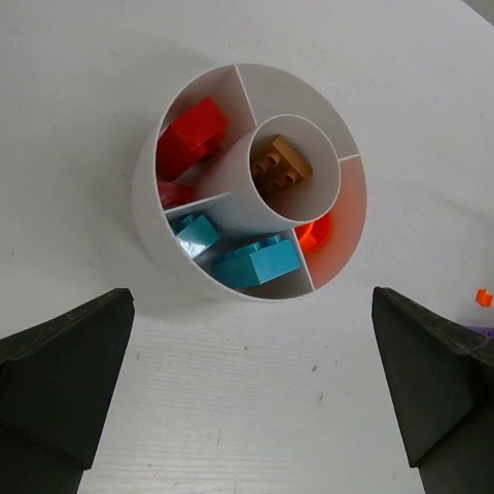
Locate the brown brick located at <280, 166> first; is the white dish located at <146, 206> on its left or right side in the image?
left
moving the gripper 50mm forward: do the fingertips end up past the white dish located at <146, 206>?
No
